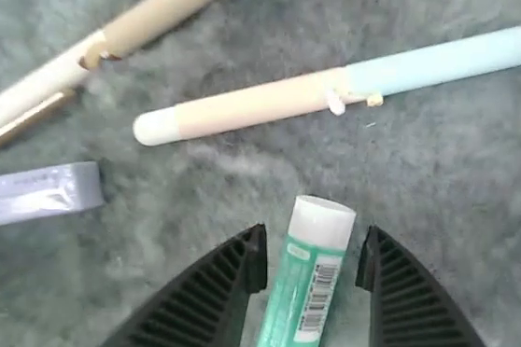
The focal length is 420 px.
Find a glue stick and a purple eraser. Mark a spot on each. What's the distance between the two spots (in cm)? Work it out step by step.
Glue stick: at (308, 307), depth ≈ 13.0 cm
Purple eraser: at (41, 194), depth ≈ 14.2 cm
Difference in the image plane ≈ 9.6 cm
Depth difference = 14.2 - 13.0 = 1.2 cm
Straight-line distance = √(difference in the image plane² + depth difference²) = √(9.6² + 1.2²) = 9.7 cm
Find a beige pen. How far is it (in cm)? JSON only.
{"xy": [153, 9], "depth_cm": 14.2}
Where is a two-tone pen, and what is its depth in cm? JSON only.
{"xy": [358, 77], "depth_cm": 13.5}
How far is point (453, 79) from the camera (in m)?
0.14
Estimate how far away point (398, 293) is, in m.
0.10
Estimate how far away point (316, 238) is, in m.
0.13
